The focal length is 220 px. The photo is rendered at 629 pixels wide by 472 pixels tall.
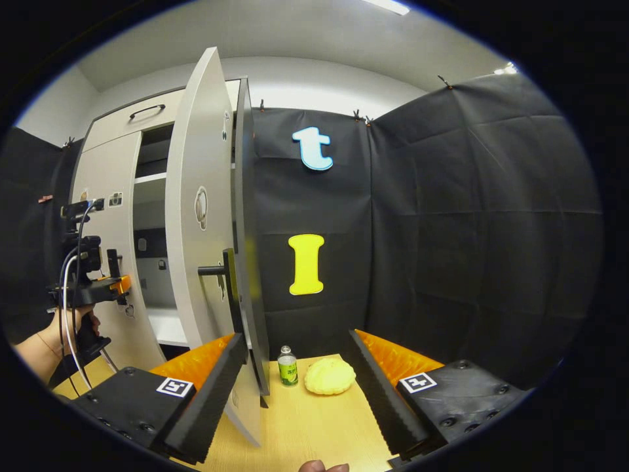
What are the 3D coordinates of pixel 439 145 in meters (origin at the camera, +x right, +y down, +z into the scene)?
(0.257, -0.206, 0.332)

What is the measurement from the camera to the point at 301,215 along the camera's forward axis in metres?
0.442

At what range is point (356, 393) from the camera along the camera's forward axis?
22.5cm

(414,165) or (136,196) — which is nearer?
(136,196)

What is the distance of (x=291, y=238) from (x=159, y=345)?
0.335 m

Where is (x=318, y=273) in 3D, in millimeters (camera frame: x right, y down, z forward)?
(10, 93, 451)

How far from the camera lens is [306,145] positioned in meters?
0.446

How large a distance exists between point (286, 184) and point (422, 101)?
15.68 inches

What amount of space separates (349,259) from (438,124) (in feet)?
1.306

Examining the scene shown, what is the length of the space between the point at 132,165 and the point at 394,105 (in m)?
0.783

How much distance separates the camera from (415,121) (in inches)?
14.78

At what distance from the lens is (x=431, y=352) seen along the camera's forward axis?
323mm

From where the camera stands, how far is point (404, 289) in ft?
1.378

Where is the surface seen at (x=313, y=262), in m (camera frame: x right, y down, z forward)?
(-0.002, 0.065, 0.448)

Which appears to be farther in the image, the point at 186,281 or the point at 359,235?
the point at 359,235

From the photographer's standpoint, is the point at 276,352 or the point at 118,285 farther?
the point at 276,352

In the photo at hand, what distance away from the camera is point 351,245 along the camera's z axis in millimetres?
471

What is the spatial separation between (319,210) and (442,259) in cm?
28.0

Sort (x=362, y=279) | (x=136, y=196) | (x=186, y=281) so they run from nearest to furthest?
(x=186, y=281) < (x=136, y=196) < (x=362, y=279)

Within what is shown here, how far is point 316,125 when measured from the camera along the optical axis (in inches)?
18.32

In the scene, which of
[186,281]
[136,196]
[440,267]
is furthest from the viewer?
[440,267]

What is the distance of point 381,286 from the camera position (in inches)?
18.03

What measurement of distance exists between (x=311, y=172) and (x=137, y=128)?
0.362m
